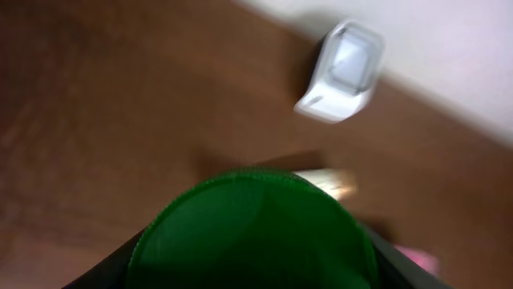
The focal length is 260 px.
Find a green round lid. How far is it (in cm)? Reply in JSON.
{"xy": [253, 232], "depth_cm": 7.2}
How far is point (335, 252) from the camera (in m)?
0.07
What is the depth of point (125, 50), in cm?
36.9
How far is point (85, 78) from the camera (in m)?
0.35
